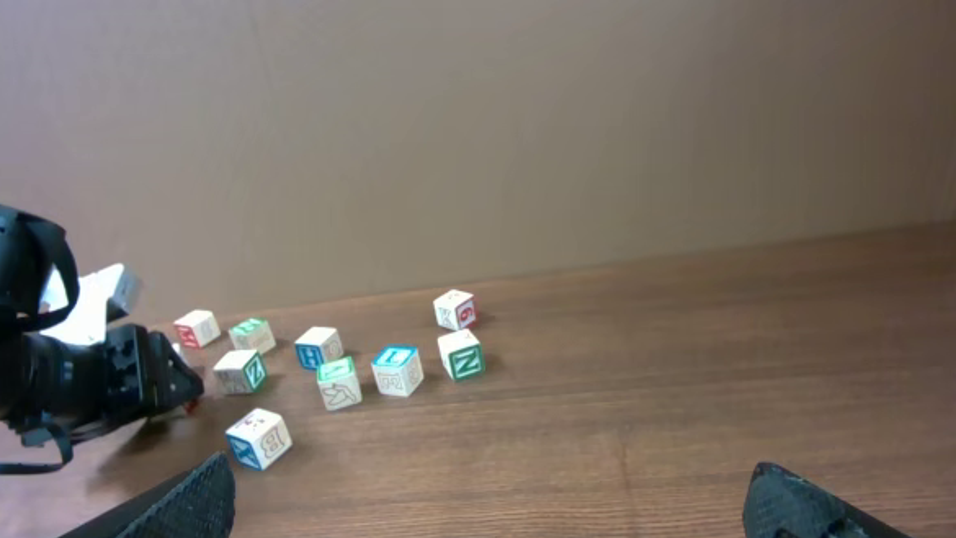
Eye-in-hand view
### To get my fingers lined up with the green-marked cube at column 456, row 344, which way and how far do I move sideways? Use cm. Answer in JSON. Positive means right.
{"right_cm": -3.1}

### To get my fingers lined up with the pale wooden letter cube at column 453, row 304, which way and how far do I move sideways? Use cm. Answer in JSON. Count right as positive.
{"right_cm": -3.9}

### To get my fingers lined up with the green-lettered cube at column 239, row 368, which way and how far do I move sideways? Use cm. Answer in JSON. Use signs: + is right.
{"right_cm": -22.7}

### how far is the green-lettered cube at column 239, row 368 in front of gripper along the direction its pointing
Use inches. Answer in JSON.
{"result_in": 12.9}

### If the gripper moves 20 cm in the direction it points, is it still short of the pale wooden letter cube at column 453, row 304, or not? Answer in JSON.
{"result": true}

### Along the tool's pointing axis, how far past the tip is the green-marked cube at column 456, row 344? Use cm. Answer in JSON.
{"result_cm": 32.2}

